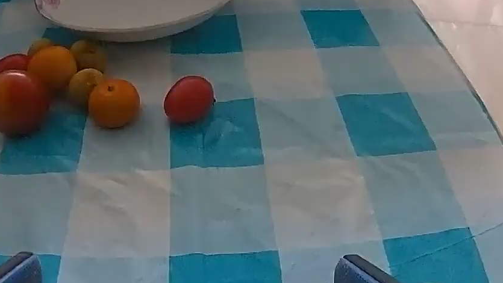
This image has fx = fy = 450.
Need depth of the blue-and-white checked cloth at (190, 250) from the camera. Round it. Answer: 9 inches.
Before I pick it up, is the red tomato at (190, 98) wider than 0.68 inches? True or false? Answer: True.
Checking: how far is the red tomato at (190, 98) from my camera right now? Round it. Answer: 11 inches.
